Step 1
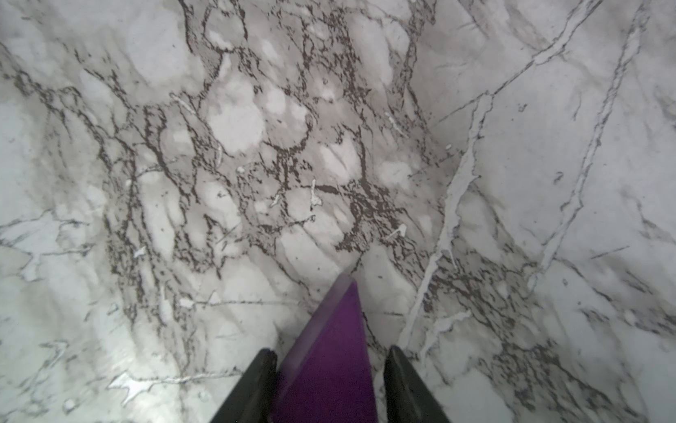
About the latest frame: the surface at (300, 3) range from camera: 118 mm
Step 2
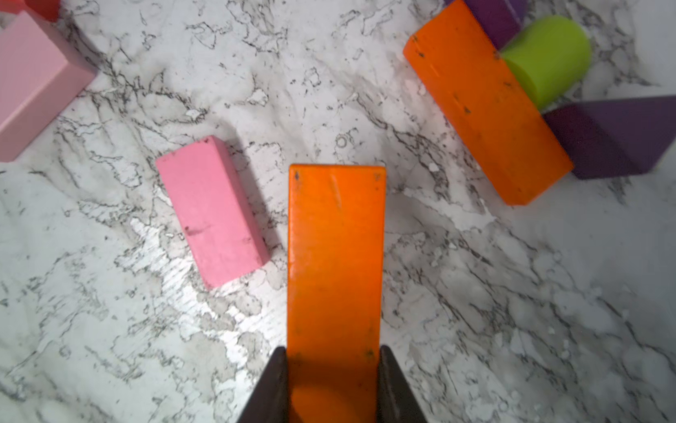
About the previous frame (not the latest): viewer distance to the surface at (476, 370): 105 mm
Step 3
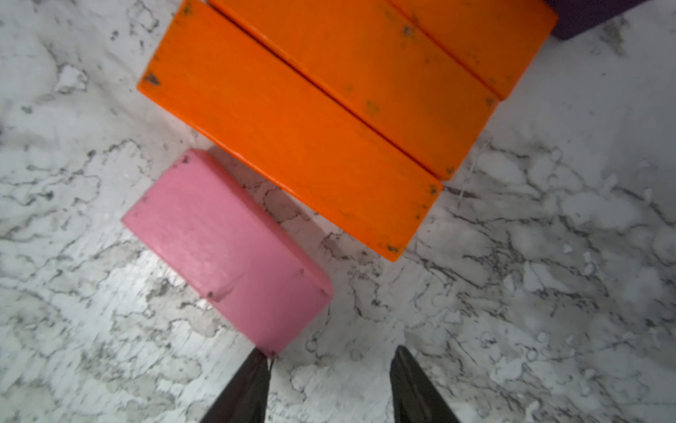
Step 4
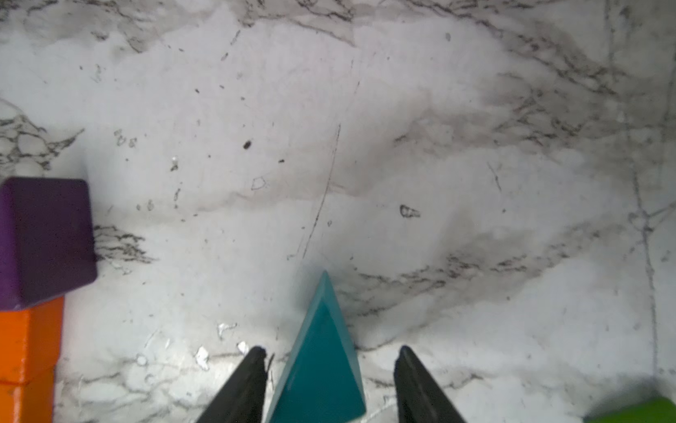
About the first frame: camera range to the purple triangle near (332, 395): 78 mm
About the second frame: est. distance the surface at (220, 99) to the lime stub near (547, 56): 152 mm
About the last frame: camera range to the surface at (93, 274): 114 mm
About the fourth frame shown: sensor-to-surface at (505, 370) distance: 120 mm
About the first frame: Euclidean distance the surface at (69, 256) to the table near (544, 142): 192 mm
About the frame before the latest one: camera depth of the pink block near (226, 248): 79 mm
